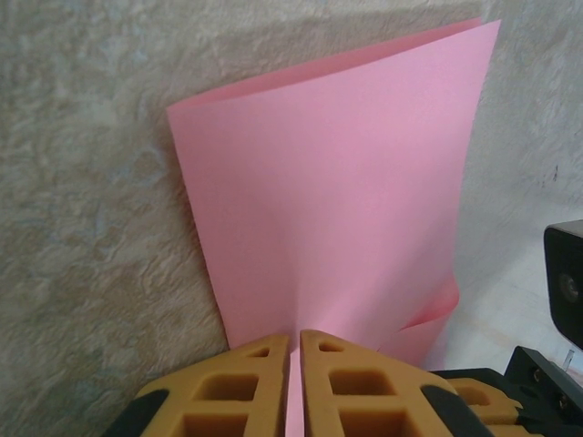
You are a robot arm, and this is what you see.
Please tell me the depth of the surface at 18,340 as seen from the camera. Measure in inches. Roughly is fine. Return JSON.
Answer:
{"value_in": 2}
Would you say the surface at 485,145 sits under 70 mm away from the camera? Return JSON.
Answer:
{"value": false}
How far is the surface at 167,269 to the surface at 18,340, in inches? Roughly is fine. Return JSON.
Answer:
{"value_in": 1}
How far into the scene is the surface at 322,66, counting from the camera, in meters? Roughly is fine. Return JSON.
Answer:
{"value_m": 0.07}
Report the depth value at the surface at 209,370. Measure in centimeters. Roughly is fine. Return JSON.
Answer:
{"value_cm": 7}
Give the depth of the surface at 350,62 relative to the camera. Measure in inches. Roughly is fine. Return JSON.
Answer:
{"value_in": 3}
